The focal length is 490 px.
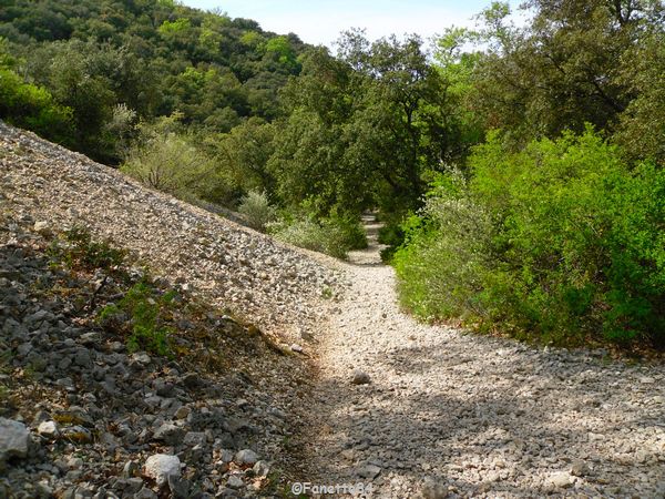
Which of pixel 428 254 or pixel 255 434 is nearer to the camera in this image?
pixel 255 434

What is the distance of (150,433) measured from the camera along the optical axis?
3.67 m

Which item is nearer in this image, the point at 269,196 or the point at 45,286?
the point at 45,286

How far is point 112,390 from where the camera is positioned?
3.91 m

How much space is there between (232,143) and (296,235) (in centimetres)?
1625

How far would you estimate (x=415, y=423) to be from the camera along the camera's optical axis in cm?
505

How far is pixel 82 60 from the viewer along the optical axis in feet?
88.1

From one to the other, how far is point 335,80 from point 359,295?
46.1 ft

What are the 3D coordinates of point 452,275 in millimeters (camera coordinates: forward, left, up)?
(8281, -2036, -441)

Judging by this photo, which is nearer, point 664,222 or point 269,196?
point 664,222

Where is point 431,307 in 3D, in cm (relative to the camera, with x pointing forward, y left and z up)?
(875, -177, -104)

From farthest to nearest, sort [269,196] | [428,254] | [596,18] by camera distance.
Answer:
[269,196], [596,18], [428,254]

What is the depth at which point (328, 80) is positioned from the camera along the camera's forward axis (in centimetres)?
2245

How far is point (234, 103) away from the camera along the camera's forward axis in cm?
4884

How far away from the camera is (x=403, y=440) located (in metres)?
4.67

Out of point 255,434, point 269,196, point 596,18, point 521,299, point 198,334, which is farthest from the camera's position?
point 269,196

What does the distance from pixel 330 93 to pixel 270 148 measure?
971 cm

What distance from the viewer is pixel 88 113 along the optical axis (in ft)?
74.5

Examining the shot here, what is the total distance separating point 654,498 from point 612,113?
14.7 metres

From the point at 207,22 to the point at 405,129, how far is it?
202 feet

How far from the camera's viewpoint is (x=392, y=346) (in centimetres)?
765

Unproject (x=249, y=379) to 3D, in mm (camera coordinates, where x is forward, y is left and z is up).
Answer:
(5555, 938, -1479)

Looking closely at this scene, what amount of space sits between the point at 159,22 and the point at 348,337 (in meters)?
65.9
